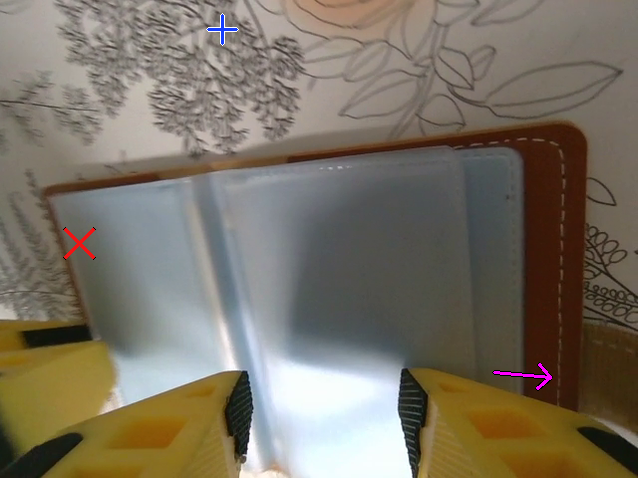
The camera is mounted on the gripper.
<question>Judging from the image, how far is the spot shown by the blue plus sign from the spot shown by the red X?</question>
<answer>Close to 9.4 centimeters.</answer>
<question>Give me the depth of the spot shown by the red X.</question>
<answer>It's 13.8 centimeters away.</answer>
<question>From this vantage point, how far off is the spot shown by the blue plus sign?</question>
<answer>It's roughly 9.2 centimeters from the lens.</answer>
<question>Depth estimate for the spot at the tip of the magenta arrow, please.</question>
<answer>Looks like 8.4 centimeters.</answer>
